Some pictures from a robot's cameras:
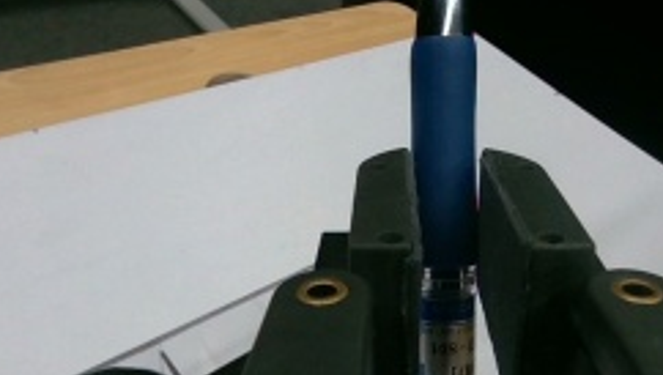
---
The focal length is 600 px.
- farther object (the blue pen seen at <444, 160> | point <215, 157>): point <215, 157>
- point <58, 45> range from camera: 166.8 cm
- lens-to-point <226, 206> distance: 37.1 cm
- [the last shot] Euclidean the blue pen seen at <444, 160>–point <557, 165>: 38.5 cm
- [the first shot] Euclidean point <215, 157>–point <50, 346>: 15.6 cm
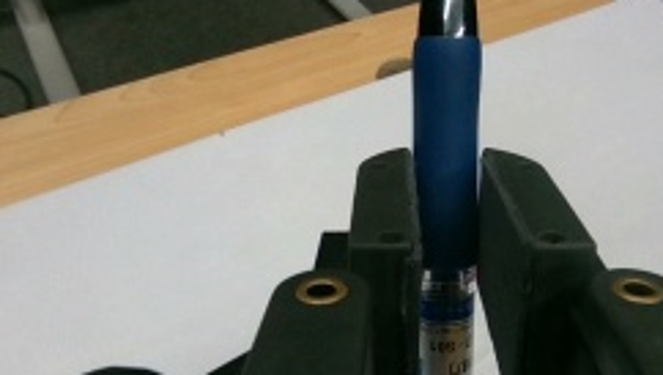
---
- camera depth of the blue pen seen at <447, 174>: 9.1 cm
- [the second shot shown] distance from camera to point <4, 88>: 151.6 cm
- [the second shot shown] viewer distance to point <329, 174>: 35.0 cm
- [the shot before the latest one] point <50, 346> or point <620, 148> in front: point <50, 346>
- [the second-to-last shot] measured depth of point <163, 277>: 32.7 cm
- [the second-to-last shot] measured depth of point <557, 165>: 44.3 cm
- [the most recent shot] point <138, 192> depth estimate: 34.0 cm
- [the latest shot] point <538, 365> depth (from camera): 7.1 cm
